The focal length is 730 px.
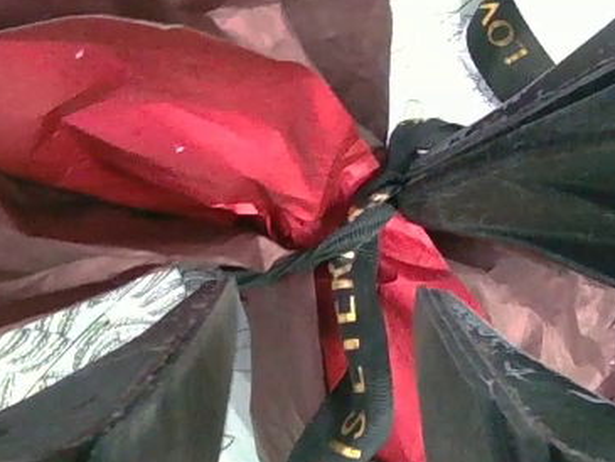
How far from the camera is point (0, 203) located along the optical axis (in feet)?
0.561

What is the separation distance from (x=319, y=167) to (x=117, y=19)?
0.055 meters

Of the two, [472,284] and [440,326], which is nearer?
[440,326]

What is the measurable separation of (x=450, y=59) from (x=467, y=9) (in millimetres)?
23

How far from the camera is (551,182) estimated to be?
0.500ft

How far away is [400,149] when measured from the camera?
18.2cm

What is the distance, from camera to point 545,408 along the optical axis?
0.272 feet

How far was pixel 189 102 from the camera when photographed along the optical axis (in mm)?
154

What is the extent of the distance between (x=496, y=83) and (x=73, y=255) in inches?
7.16

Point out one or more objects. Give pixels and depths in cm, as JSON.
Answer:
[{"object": "black ribbon", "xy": [352, 368], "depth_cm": 16.9}]

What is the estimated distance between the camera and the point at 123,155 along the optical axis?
15.9cm

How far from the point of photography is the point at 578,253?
16.7 centimetres

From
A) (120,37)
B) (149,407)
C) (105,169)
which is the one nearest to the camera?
(149,407)

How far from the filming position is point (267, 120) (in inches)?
6.27

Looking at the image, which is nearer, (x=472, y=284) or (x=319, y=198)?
(x=319, y=198)

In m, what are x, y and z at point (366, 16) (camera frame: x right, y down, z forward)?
(0.016, -0.057, 0.191)

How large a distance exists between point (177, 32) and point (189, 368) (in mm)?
74

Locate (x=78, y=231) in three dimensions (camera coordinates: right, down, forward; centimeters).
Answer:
(-5.3, 0.0, 16.9)
